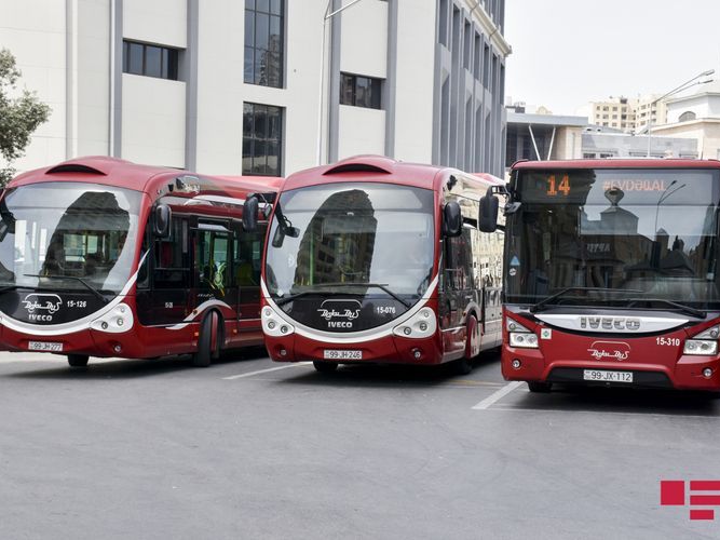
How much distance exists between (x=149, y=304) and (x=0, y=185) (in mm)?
13813

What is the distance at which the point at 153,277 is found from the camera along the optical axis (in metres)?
16.4

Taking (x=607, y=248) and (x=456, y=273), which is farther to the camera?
(x=456, y=273)

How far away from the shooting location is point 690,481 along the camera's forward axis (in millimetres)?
8827

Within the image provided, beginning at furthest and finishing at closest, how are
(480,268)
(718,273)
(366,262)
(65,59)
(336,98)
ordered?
1. (336,98)
2. (65,59)
3. (480,268)
4. (366,262)
5. (718,273)

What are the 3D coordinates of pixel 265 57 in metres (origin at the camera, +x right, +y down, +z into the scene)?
(-3.30, -7.37, 41.92)

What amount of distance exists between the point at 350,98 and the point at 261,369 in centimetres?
2927

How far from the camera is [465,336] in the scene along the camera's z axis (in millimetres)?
16743

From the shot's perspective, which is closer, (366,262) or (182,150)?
(366,262)

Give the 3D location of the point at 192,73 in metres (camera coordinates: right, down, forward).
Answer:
(-5.36, -6.28, 38.69)

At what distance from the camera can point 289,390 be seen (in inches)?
580

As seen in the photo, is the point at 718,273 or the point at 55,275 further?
the point at 55,275

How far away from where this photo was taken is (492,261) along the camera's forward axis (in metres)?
19.3

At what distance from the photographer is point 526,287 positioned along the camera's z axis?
1302 cm

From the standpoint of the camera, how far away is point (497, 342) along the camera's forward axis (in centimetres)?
1976

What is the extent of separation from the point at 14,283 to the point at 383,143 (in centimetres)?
3231

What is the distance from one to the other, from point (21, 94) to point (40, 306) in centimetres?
2005

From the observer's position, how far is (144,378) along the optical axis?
53.3ft

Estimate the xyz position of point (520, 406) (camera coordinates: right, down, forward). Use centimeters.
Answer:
(178, 151, 1334)

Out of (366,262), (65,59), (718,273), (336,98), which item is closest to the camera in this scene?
(718,273)

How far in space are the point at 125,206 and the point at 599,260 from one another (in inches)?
259

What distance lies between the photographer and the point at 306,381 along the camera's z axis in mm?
15895

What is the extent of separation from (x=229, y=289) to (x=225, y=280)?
8.5 inches
